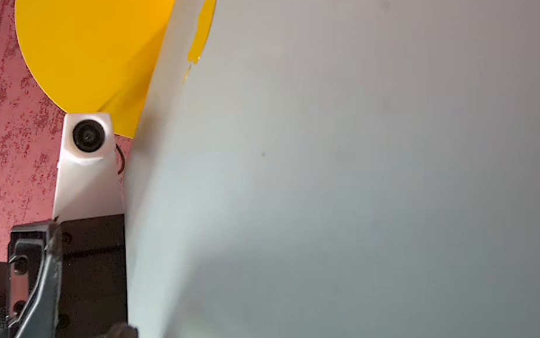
- Tell me the distance from the camera to point (20,116).
A) 131.7 cm
B) 60.4 cm
- B) 60.4 cm
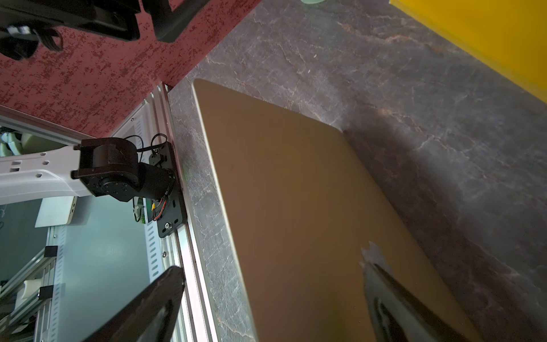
- Tell me the distance from the camera to point (491,139).
A) 20.7 cm
B) 43.8 cm
- A) 20.7 cm
